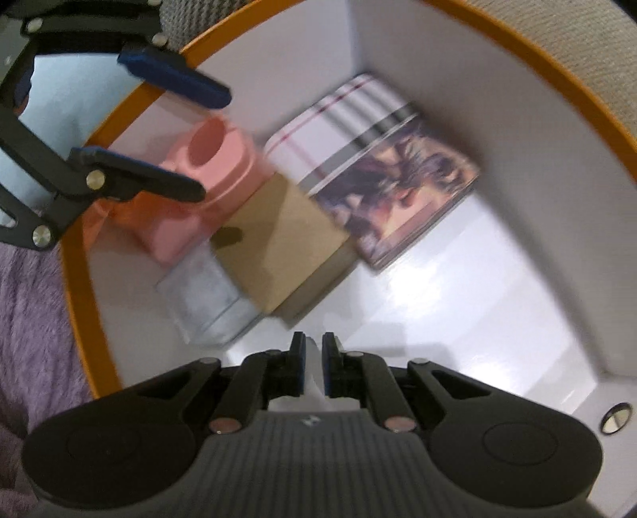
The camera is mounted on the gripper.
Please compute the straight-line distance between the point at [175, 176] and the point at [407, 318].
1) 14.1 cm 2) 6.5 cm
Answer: 1
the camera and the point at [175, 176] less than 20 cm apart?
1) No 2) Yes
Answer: 2
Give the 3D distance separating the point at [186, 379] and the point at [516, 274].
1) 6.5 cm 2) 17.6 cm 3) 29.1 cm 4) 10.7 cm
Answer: 2
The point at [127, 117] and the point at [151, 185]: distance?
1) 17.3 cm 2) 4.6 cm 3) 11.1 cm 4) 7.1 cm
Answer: 4
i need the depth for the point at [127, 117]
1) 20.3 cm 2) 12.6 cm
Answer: 2
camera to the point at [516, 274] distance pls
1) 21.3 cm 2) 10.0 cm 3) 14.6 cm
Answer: 3
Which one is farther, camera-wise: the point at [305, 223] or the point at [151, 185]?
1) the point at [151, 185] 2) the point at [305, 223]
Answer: 2
